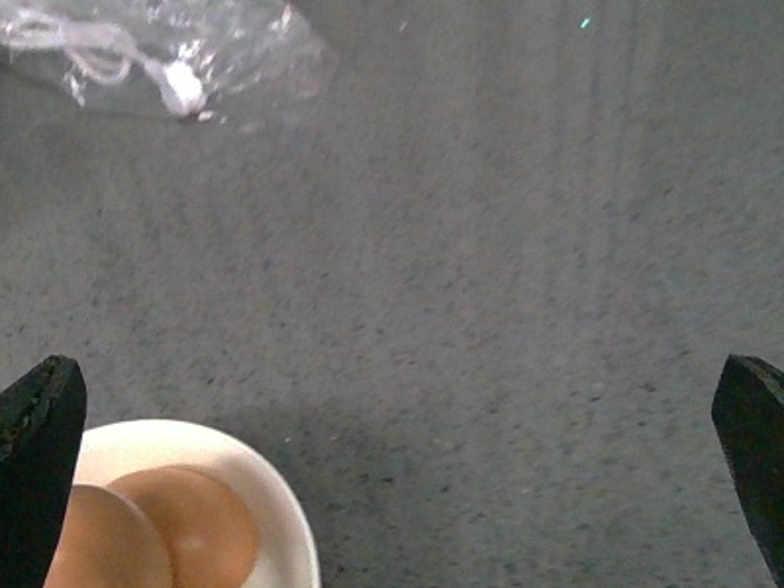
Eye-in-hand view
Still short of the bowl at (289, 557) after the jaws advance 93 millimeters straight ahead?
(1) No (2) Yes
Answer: (1) No
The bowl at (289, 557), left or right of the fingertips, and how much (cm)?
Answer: left 1.7 centimeters
